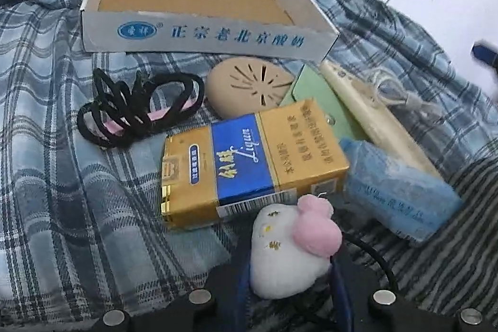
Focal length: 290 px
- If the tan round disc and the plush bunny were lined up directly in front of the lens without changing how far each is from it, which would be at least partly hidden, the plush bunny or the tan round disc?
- The tan round disc.
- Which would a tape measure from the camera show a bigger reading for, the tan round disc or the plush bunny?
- The tan round disc.
